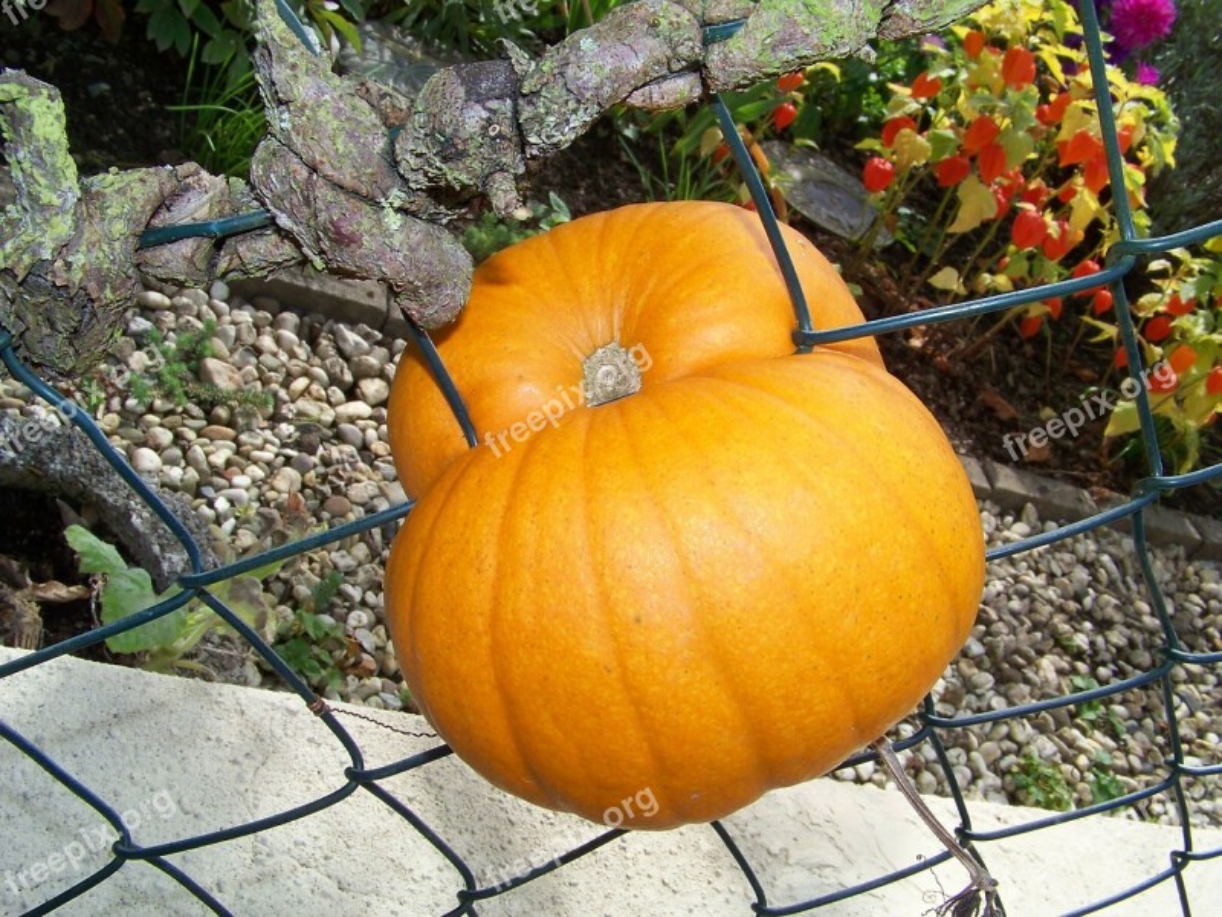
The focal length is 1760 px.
Side to side, the width of the pumpkin at (x=669, y=524) is about 15.4 cm.
Side to side, the width of the green leaf at (x=132, y=602) is about 3.2 cm.
Between the pumpkin at (x=669, y=524) and the green leaf at (x=132, y=602), the greater distance from the camera belongs to the green leaf.
As the crow flies, the green leaf at (x=132, y=602) to the pumpkin at (x=669, y=524) is 29.3 cm.
